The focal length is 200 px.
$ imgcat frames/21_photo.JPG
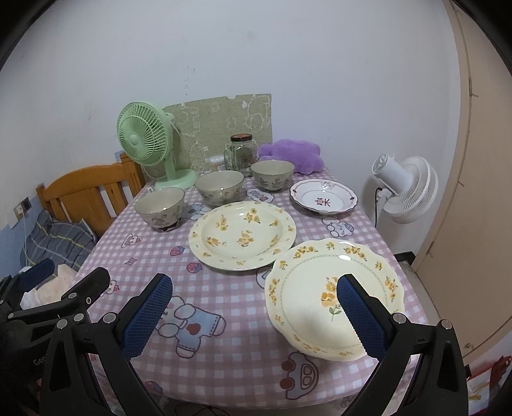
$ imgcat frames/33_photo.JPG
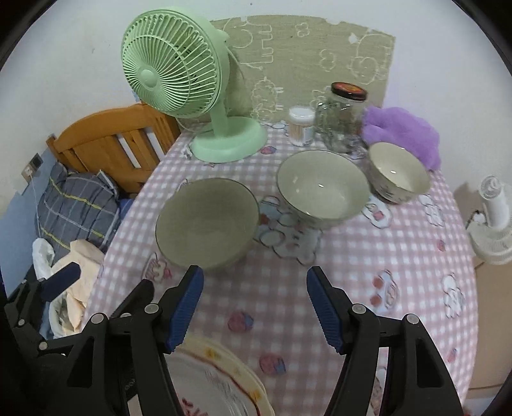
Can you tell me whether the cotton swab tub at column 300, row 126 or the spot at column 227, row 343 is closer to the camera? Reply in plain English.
Measured from the camera, the closer of the cotton swab tub at column 300, row 126 and the spot at column 227, row 343 is the spot at column 227, row 343.

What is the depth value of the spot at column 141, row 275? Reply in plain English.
Looking through the camera, the spot at column 141, row 275 is about 26.3 centimeters away.

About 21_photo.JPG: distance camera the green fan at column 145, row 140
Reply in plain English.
The green fan at column 145, row 140 is at a depth of 46.3 centimeters.

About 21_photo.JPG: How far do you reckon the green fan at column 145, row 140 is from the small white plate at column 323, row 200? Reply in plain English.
The distance separating the green fan at column 145, row 140 and the small white plate at column 323, row 200 is roughly 52.1 centimeters.

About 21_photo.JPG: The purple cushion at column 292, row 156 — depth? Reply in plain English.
From the look of it, the purple cushion at column 292, row 156 is 63.2 centimeters from the camera.

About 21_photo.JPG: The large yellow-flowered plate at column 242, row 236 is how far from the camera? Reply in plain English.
The picture puts the large yellow-flowered plate at column 242, row 236 at a depth of 40.6 centimeters.

